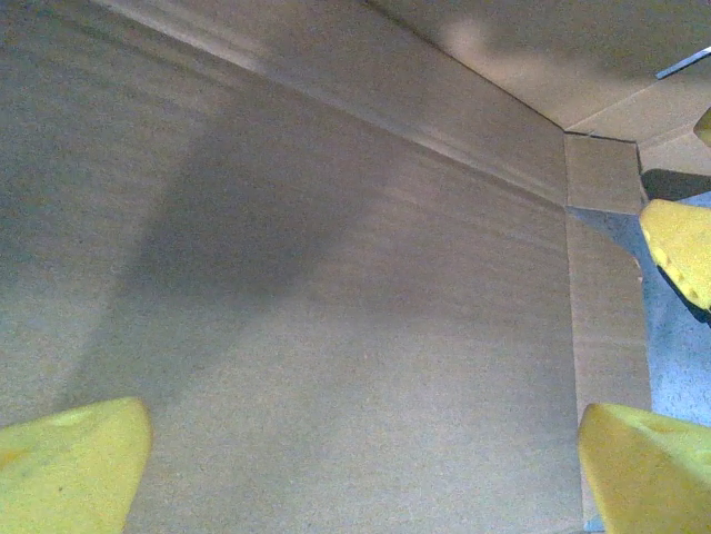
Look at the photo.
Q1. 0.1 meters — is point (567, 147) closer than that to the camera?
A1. No

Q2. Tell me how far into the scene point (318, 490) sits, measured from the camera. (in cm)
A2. 12.6 centimeters

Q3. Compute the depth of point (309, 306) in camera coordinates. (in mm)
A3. 133 millimeters

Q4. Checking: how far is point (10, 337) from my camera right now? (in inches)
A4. 3.5 inches

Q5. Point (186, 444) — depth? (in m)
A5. 0.106 meters

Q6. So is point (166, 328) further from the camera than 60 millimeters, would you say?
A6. Yes

